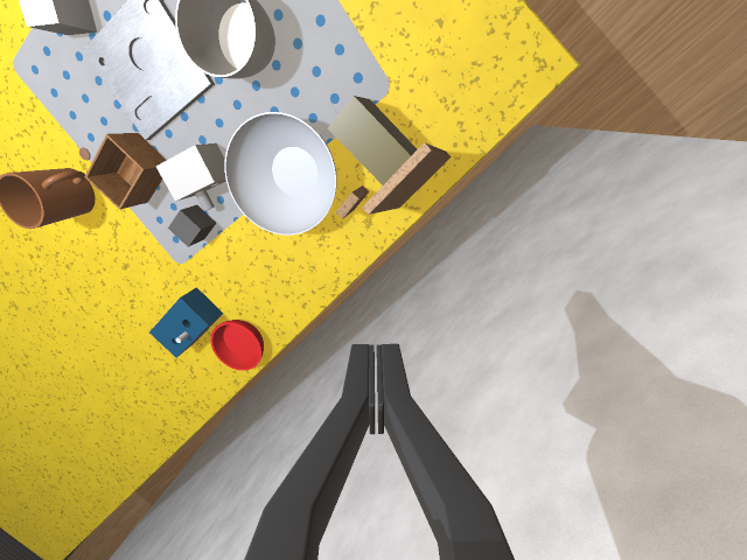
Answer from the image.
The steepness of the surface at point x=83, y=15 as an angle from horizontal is 90 degrees.
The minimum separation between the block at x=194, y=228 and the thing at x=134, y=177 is 62 mm.
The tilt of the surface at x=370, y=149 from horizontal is 0 degrees.
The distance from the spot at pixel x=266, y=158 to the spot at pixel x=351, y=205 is 147 mm.
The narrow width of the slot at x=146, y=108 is 17 mm.
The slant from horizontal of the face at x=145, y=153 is 90 degrees.
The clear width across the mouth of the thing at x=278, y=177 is 146 mm.
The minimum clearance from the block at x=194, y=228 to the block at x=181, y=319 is 89 mm.
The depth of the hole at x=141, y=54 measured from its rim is 5 mm.
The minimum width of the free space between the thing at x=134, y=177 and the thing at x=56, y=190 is 25 mm.
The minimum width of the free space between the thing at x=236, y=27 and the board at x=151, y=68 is 28 mm.
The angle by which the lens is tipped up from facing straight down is 26 degrees.
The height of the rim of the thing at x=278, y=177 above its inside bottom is 49 mm.
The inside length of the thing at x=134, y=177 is 74 mm.
